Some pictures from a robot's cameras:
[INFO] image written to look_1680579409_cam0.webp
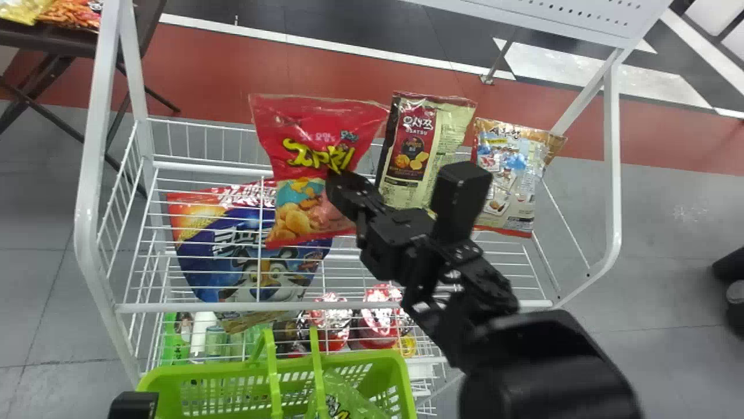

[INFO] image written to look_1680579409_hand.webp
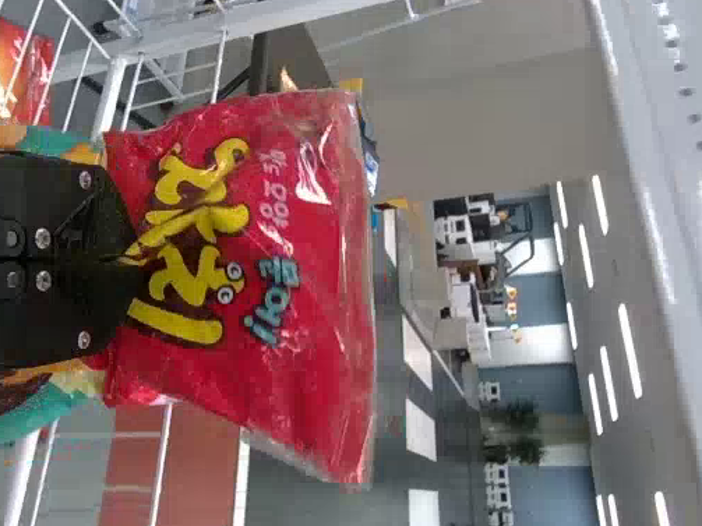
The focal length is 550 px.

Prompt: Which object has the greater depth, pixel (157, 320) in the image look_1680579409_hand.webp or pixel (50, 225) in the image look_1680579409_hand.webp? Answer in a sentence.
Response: As for pixel (157, 320) in the image look_1680579409_hand.webp and pixel (50, 225) in the image look_1680579409_hand.webp, the farther away is pixel (157, 320) in the image look_1680579409_hand.webp.

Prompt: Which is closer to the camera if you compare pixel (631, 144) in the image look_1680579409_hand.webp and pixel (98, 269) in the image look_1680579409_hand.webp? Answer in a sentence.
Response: Of the two, pixel (631, 144) in the image look_1680579409_hand.webp and pixel (98, 269) in the image look_1680579409_hand.webp, the one nearest the camera is pixel (98, 269) in the image look_1680579409_hand.webp.

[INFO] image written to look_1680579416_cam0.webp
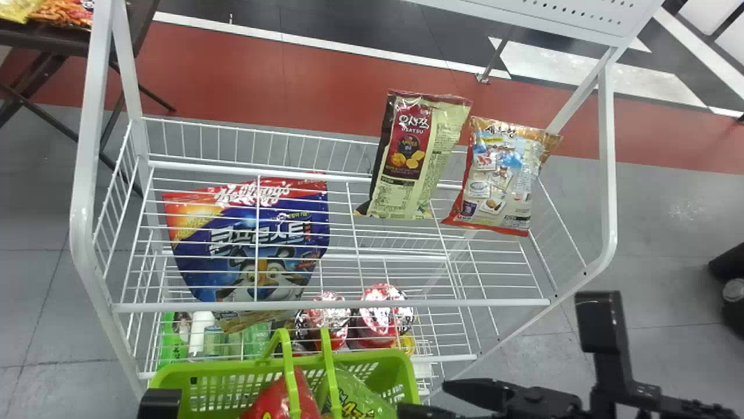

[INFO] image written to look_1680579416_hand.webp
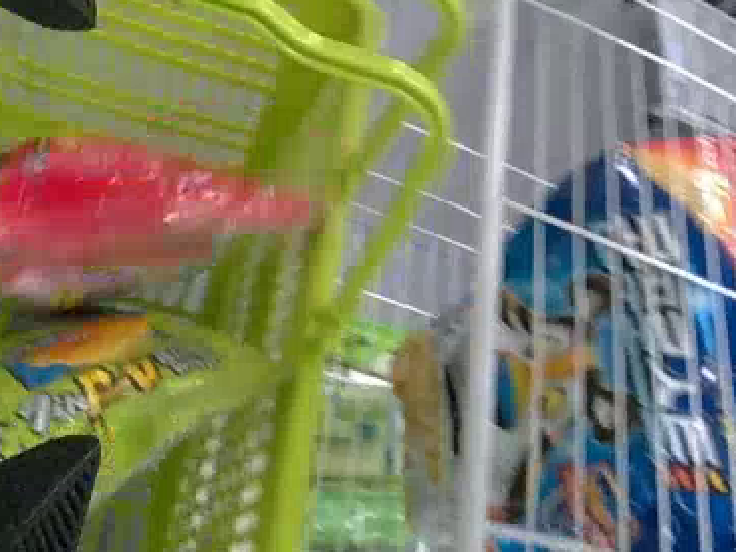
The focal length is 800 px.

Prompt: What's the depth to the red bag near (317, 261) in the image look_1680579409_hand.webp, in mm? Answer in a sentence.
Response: The z-distance from the camera to the red bag near (317, 261) in the image look_1680579409_hand.webp is 144 mm.

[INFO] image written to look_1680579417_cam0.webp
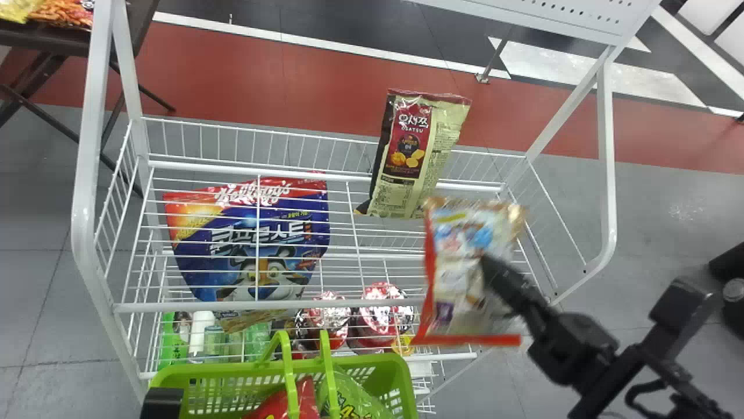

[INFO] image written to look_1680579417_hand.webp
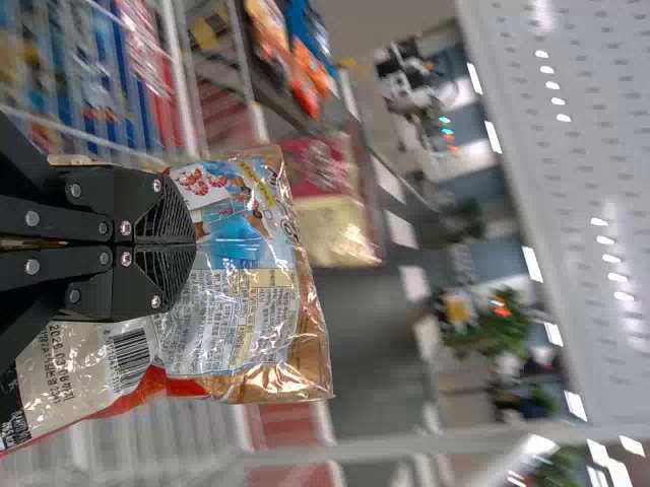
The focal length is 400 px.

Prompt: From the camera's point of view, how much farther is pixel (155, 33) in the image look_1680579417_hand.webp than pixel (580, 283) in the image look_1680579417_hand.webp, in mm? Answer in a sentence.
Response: Compared with pixel (580, 283) in the image look_1680579417_hand.webp, pixel (155, 33) in the image look_1680579417_hand.webp is farther from the lens by 176 mm.

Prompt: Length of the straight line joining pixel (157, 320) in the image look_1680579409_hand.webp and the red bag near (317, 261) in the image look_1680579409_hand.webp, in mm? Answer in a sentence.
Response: The vector from pixel (157, 320) in the image look_1680579409_hand.webp to the red bag near (317, 261) in the image look_1680579409_hand.webp has a length of 46 mm.

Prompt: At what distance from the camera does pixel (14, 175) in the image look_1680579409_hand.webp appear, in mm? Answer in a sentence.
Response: Along the camera's viewing axis, pixel (14, 175) in the image look_1680579409_hand.webp is 113 mm out.

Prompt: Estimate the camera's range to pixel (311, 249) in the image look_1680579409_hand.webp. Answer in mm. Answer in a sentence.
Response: From the lens, pixel (311, 249) in the image look_1680579409_hand.webp is about 144 mm away.

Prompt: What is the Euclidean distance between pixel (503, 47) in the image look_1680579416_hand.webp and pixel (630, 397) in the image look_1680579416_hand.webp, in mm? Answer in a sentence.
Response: Pixel (503, 47) in the image look_1680579416_hand.webp and pixel (630, 397) in the image look_1680579416_hand.webp sit about 221 mm from each other.

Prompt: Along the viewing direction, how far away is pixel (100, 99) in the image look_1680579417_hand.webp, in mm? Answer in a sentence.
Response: In camera coordinates, pixel (100, 99) in the image look_1680579417_hand.webp has a depth of 453 mm.

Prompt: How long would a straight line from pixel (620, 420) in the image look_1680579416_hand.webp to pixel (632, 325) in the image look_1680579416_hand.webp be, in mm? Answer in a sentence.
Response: A string stretched from pixel (620, 420) in the image look_1680579416_hand.webp to pixel (632, 325) in the image look_1680579416_hand.webp would measure 60 mm.

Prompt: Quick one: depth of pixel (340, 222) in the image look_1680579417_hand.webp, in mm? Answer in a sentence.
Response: Along the camera's viewing axis, pixel (340, 222) in the image look_1680579417_hand.webp is 390 mm out.

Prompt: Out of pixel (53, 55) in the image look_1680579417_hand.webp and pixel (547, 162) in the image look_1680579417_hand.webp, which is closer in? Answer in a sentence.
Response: Of pixel (53, 55) in the image look_1680579417_hand.webp and pixel (547, 162) in the image look_1680579417_hand.webp, the lower depth value goes to pixel (547, 162) in the image look_1680579417_hand.webp.

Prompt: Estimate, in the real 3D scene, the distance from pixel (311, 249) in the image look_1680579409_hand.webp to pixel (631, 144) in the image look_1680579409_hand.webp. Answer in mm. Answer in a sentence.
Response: Between pixel (311, 249) in the image look_1680579409_hand.webp and pixel (631, 144) in the image look_1680579409_hand.webp, the distance is 207 mm.

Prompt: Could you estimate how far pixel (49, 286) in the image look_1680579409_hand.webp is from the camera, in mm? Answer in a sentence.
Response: Pixel (49, 286) in the image look_1680579409_hand.webp lies at roughly 124 mm from the camera.

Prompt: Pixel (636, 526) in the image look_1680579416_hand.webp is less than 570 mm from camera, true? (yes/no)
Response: Yes

